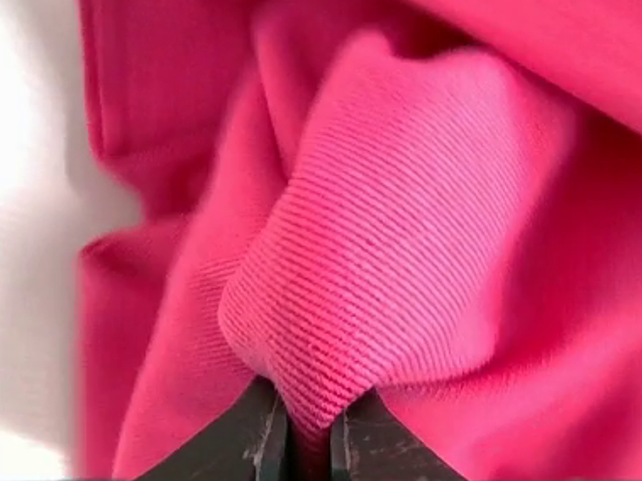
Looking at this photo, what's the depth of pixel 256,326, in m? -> 0.114
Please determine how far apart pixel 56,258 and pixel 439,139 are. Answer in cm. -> 16.3
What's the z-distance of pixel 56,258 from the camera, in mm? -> 240
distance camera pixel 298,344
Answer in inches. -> 4.2
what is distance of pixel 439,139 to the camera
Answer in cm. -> 13.1
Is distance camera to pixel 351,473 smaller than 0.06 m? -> No
